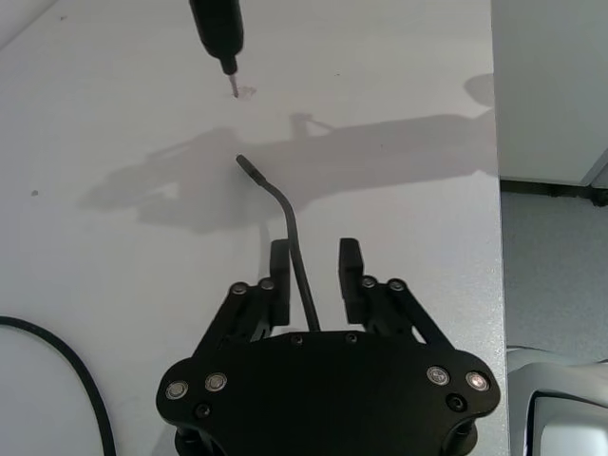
Pixel [136, 437] — depth (mm)?
201 mm.
Are the camera and pixel [107, 385] separated by more than 400 mm? (Y/N)
N.
If I'm looking through this camera, how far away is pixel [17, 413] (mm)?
212 mm.
Report the point-to-point distance between pixel [17, 413] and pixel [136, 437]. In mm, please.
74 mm.
